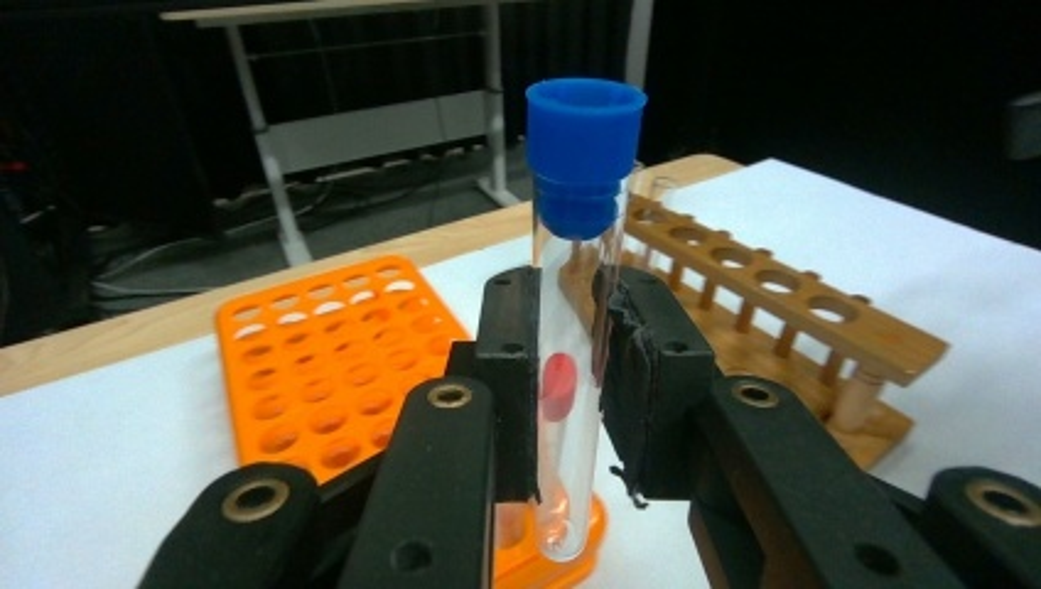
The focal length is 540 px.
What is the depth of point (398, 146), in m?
1.77
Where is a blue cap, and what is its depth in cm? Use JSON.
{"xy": [583, 111], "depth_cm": 5.8}
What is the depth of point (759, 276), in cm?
28.3
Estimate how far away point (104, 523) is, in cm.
25.9
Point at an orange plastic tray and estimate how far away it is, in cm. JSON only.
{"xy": [335, 339], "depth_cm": 29.9}
